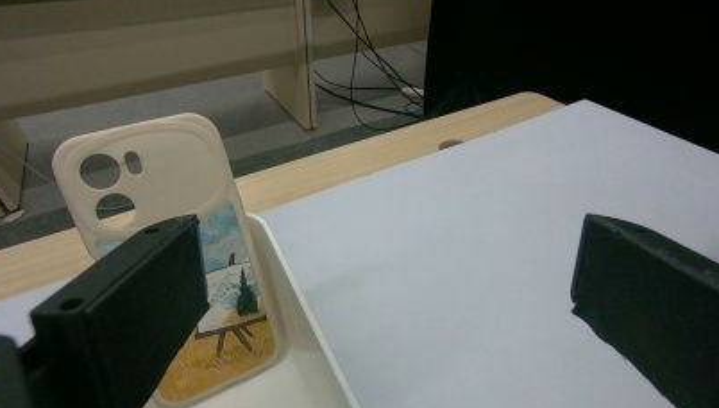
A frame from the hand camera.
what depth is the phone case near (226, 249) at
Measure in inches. 9.1 inches.
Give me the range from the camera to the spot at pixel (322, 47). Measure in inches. 65.3 inches.
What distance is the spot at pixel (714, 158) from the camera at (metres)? 0.471 metres.
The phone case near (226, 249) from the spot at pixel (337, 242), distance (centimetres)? 14.2 centimetres.
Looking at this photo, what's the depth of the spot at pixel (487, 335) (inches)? 11.4 inches.
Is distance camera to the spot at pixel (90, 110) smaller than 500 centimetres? Yep.
